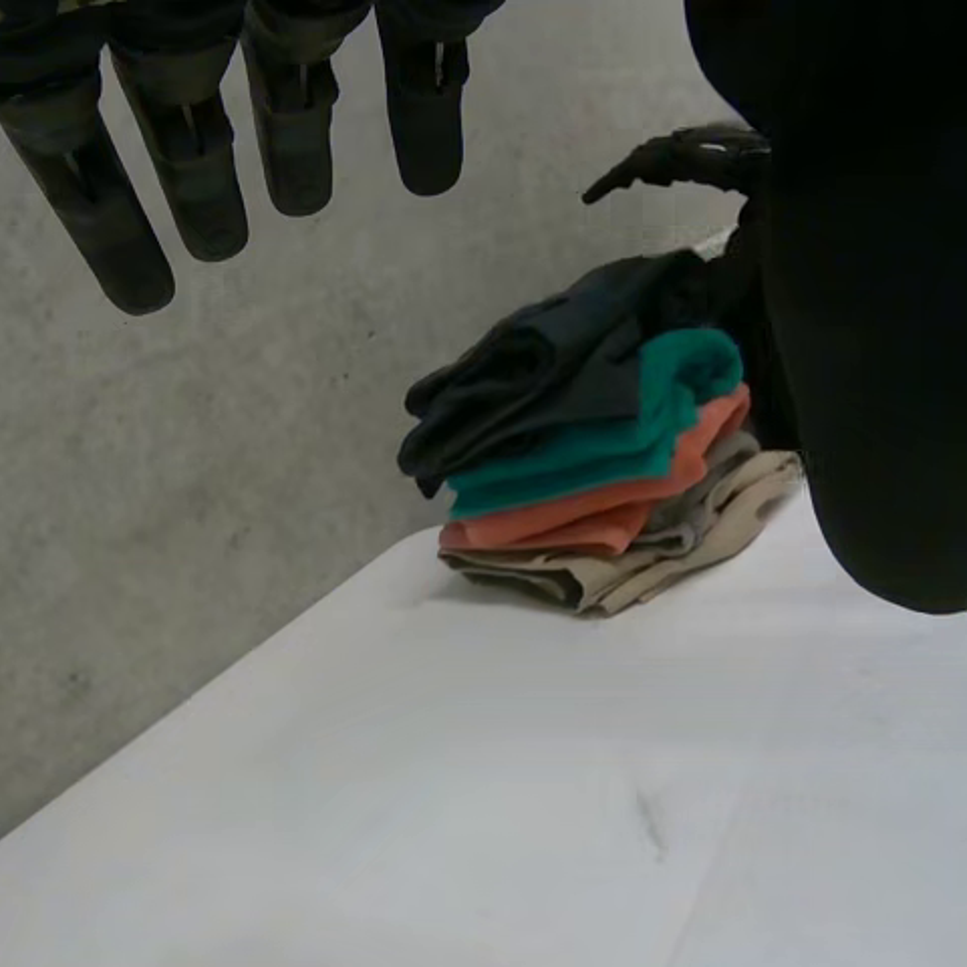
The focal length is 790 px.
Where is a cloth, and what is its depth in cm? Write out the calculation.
Position in the image: (555, 367)
Edge pixels: (523, 311), (581, 419)
Apparent size = sqrt((581 - 523)**2 + (419 - 311)**2) = 123 px
Physical size ~ 8.5 cm
Distance from the camera = focal length * physical size / apparent size = 790 * 8.5 / 123 = 54.6 cm
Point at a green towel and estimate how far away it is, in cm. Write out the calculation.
Position in the image: (687, 371)
Edge pixels: (509, 509), (738, 351)
Apparent size = sqrt((738 - 509)**2 + (509 - 351)**2) = 278 px
Physical size ~ 21.6 cm
Distance from the camera = focal length * physical size / apparent size = 790 * 21.6 / 278 = 61.4 cm
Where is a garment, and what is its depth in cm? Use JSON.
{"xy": [585, 583], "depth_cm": 55.9}
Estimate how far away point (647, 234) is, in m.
1.595
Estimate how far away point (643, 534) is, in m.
0.579
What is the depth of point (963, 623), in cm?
42.2
